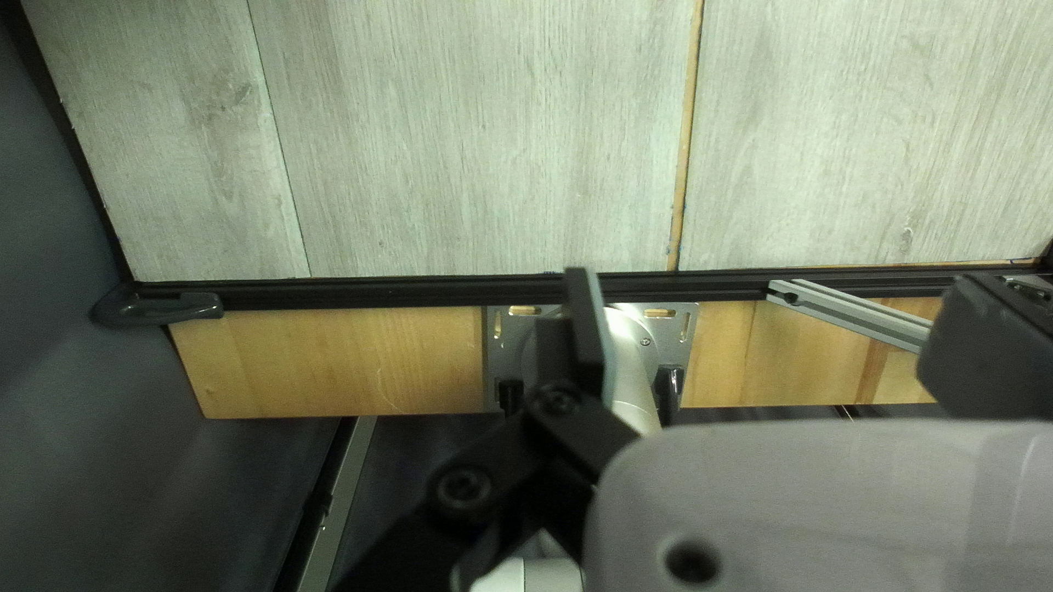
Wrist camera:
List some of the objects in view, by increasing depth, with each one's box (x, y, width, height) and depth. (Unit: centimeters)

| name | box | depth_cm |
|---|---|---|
| wooden board | [23, 0, 286, 281] | 44.2 |
| wooden board | [681, 0, 372, 269] | 44.3 |
| wooden board | [249, 0, 447, 276] | 45.0 |
| wooden board | [683, 298, 258, 109] | 54.5 |
| wooden board | [170, 308, 313, 110] | 55.5 |

